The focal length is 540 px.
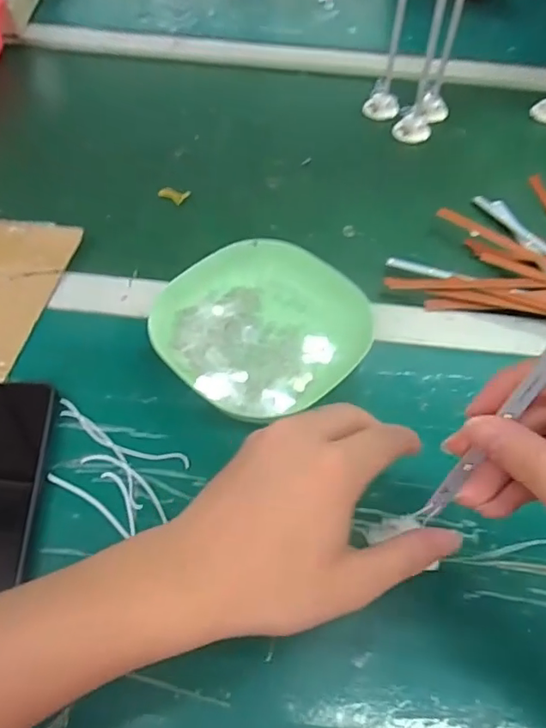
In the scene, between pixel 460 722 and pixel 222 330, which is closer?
pixel 460 722

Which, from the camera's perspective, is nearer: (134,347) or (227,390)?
(227,390)

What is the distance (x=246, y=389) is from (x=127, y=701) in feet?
0.626

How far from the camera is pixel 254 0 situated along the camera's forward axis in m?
0.785

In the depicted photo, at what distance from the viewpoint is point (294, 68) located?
2.189 ft

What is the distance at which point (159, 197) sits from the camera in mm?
516

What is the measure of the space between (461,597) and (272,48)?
0.668 meters

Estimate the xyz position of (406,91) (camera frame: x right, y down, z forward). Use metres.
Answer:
(0.152, -0.310, 0.610)

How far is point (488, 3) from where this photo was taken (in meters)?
0.831

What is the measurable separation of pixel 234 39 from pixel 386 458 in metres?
0.651

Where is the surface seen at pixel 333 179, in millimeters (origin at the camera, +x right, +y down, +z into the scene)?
(62, -188, 546)

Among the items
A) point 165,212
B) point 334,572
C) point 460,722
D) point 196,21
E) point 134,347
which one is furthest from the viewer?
point 196,21

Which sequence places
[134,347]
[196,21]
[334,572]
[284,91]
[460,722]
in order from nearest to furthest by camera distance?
1. [334,572]
2. [460,722]
3. [134,347]
4. [284,91]
5. [196,21]

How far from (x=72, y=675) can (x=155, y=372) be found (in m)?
0.217

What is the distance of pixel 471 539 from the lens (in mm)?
322

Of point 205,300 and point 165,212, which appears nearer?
point 205,300

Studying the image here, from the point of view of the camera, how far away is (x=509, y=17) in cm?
81.2

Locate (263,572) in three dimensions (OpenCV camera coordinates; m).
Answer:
(-0.004, 0.085, 0.218)

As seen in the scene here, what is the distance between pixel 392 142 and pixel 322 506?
491 millimetres

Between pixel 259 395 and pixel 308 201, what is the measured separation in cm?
24.4

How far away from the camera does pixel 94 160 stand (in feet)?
1.837

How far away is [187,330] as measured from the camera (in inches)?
15.49

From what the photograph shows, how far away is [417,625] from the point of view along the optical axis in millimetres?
293
